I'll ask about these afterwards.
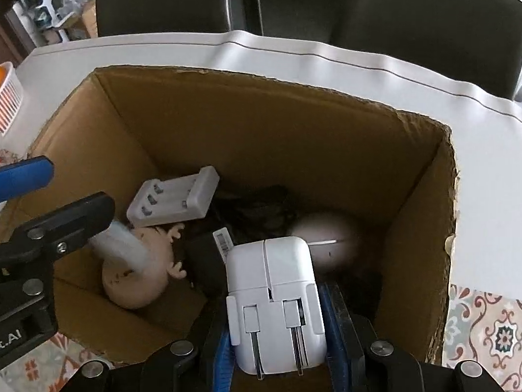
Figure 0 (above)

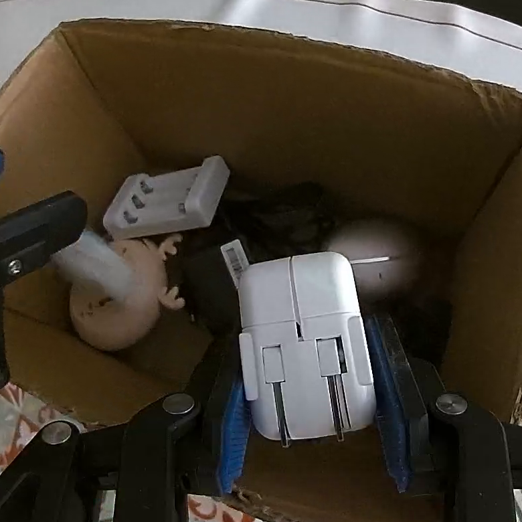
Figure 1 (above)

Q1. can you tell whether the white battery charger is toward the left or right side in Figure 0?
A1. Left

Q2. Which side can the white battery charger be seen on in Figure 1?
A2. Left

